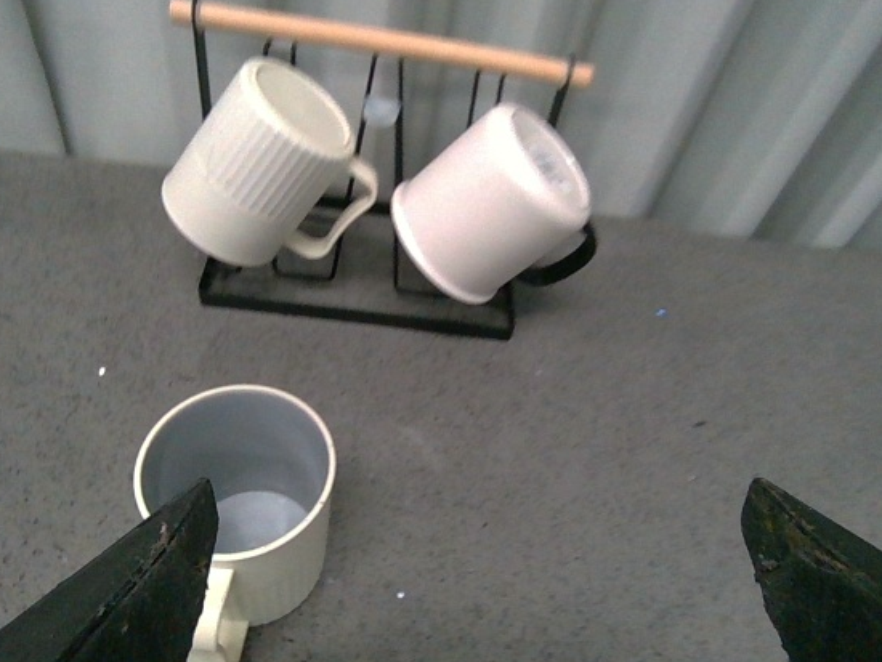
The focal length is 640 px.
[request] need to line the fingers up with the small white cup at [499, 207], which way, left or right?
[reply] right
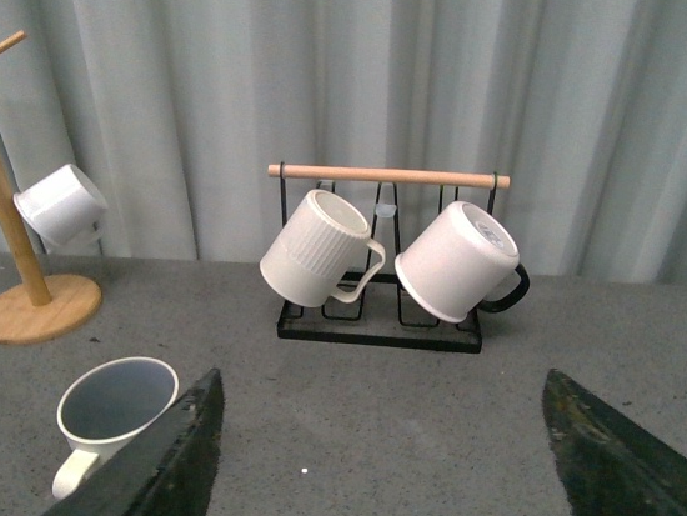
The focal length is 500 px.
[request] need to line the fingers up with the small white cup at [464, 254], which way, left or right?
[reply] right
